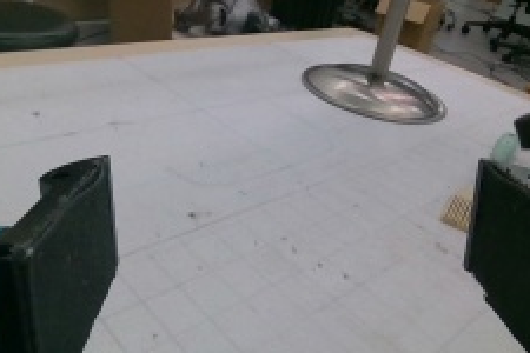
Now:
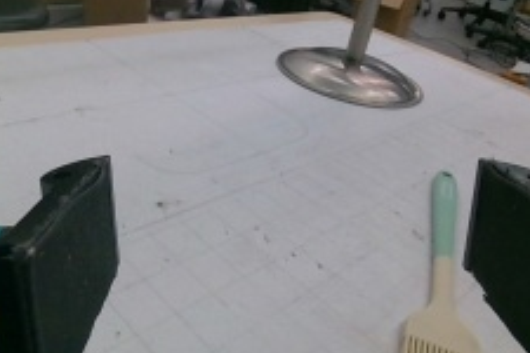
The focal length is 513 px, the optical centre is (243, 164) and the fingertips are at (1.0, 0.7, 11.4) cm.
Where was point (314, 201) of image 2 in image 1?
[339, 213]
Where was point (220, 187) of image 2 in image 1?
[249, 199]
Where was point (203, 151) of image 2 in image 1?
[232, 165]
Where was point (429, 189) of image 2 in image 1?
[453, 203]
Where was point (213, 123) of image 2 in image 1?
[241, 138]
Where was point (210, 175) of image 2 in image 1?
[239, 187]
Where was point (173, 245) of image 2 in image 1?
[205, 254]
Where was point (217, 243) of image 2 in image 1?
[247, 253]
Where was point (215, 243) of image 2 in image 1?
[245, 253]
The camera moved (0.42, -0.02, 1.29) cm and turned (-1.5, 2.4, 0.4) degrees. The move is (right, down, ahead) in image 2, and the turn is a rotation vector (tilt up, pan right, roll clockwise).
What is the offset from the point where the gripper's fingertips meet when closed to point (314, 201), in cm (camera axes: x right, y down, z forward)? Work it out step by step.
Match in image 1: (339, 213)
Lens distortion: small
Corrected for the turn = (339, 213) rotated by (1.5, -2.4, -0.4) degrees = (317, 199)
Parallax in x = 317 − 314 = 3 px, too small to triangulate
Estimated depth ≈ 30.6 cm
Right of the camera = (x − centre x) × depth / focal length = (314 − 243) × 30.6 / 513 = 4.2 cm
Down from the camera = (y − centre y) × depth / focal length = (201 − 164) × 30.6 / 513 = 2.2 cm
Offset = (right, down, depth) − fingertips = (4.2, 2.2, 30.6) − (1.0, 0.7, 11.4) = (3.2, 1.5, 19.2) cm
Between the fingers? no
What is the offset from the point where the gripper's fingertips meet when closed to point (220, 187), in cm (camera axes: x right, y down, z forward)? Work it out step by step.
Match in image 1: (249, 199)
Lens distortion: small
Corrected for the turn = (249, 199) rotated by (1.5, -2.4, -0.4) degrees = (228, 186)
Parallax in x = 228 − 220 = 8 px, too small to triangulate
Estimated depth ≈ 30.2 cm
Right of the camera = (x − centre x) × depth / focal length = (220 − 243) × 30.2 / 513 = -1.4 cm
Down from the camera = (y − centre y) × depth / focal length = (187 − 164) × 30.2 / 513 = 1.4 cm
Offset = (right, down, depth) − fingertips = (-1.4, 1.4, 30.2) − (1.0, 0.7, 11.4) = (-2.4, 0.7, 18.8) cm
Between the fingers? no
